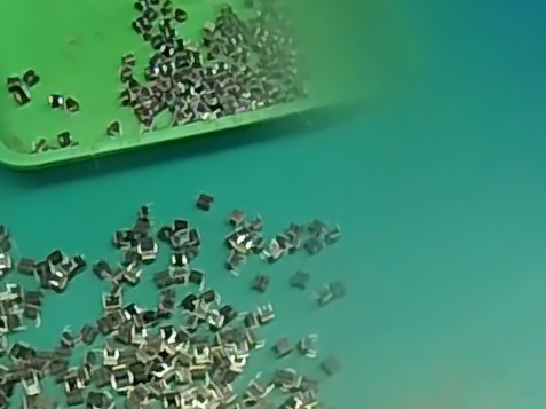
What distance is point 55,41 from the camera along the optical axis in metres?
0.362

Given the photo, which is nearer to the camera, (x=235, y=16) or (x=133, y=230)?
(x=133, y=230)

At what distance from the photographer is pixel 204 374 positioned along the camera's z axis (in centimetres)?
28.8

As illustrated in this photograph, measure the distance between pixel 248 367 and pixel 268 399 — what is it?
1.5cm

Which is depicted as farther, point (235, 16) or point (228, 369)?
point (235, 16)

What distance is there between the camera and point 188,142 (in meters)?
0.335

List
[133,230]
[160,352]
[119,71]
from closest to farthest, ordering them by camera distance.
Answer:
[160,352] → [133,230] → [119,71]

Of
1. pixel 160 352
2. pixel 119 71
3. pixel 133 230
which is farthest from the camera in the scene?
pixel 119 71

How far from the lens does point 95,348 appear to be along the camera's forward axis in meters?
0.286

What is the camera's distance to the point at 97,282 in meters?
0.303

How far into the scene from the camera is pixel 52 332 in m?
0.287

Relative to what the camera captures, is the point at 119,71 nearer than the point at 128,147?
No

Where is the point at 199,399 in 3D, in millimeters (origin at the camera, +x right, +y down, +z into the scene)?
(-28, 75, 281)

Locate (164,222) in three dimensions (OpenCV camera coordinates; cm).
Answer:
(-4.8, 0.8, 32.5)

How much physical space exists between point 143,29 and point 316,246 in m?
0.141

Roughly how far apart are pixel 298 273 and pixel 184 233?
0.172 ft

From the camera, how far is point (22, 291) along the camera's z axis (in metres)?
0.294

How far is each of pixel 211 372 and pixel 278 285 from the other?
5.1cm

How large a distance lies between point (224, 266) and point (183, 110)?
0.083m

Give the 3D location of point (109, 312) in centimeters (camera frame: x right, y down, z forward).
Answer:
(-6.7, 4.4, 29.6)

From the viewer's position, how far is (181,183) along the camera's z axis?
33.4 centimetres

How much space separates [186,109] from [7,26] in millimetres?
98

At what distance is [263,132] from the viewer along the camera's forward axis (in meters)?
0.346
